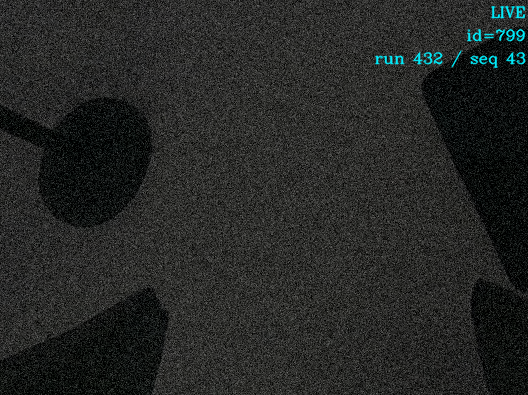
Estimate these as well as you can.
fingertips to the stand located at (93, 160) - 13.4 inches
